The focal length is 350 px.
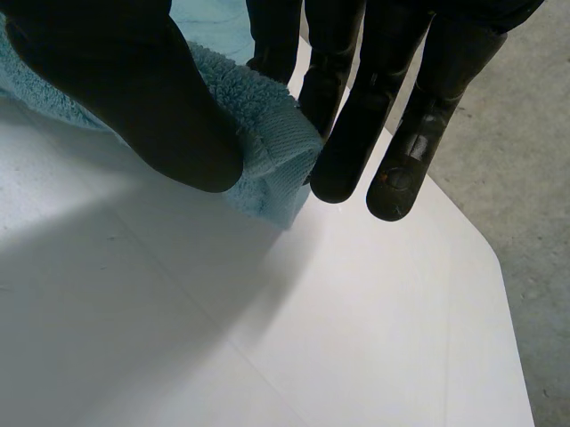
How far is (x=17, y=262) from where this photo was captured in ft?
0.42

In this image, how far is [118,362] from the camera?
0.13 meters

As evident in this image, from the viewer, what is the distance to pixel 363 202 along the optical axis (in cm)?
36.2

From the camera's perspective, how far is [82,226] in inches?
5.97

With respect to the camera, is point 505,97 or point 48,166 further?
point 505,97

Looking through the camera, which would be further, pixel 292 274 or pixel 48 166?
pixel 292 274

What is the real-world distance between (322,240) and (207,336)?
0.439 ft

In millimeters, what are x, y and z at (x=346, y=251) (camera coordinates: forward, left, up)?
(283, -52, -33)

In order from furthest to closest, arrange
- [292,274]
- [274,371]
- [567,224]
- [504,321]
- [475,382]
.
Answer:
[567,224], [504,321], [475,382], [292,274], [274,371]

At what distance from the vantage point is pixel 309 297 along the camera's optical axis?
8.77 inches

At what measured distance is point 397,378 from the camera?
23.1 cm

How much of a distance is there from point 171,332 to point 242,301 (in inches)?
1.75

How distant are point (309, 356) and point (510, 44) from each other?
1.823 ft

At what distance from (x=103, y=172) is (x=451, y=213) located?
1.765 feet

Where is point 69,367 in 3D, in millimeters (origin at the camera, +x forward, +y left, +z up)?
(120, 73, -54)

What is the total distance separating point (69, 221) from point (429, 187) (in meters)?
0.55

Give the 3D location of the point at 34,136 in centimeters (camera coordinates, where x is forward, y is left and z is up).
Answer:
(16.1, 11.5, 3.4)

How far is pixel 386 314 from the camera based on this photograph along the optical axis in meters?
0.27

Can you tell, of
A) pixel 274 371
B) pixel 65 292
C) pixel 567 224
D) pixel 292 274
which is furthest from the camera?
pixel 567 224

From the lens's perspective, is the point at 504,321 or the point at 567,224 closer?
the point at 504,321

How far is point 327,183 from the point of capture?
126mm

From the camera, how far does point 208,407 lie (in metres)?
0.14

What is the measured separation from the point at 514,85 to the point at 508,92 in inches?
0.45
